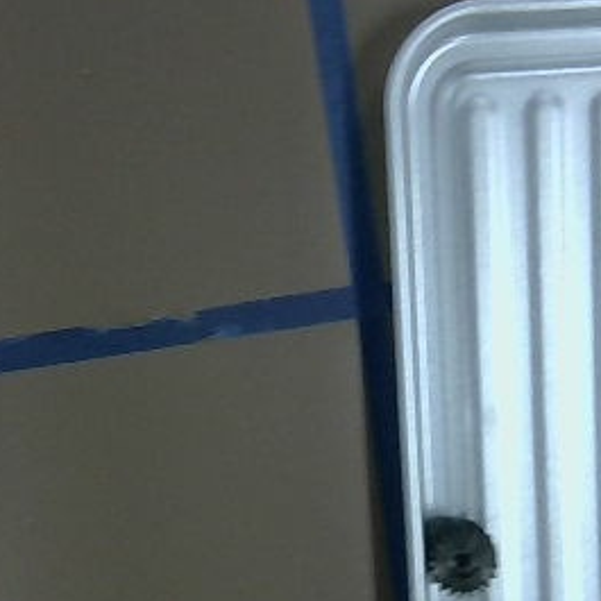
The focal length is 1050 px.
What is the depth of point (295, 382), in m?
0.328
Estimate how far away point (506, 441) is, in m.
0.336
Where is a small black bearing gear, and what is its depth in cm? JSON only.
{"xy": [461, 549], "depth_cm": 33.5}
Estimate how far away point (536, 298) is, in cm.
33.1
